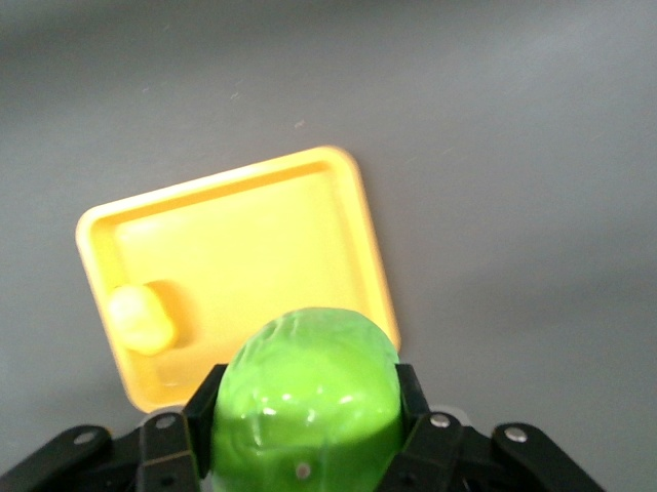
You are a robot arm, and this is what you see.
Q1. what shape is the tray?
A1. it's a rectangle with rounded corners.

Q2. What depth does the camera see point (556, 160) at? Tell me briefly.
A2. 0.439 m.

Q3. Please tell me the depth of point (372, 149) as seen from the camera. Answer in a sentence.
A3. I'd say 0.446 m.

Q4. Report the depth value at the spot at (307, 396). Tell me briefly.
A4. Somewhere near 0.113 m.

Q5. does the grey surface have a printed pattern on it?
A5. no, it's mostly plain grey with a few small light marks.

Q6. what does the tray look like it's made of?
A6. it looks like it's made of plastic.

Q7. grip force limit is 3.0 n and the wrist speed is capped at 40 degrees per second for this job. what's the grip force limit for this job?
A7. the grip force limit is 3.0 n.

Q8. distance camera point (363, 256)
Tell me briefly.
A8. 0.439 m.

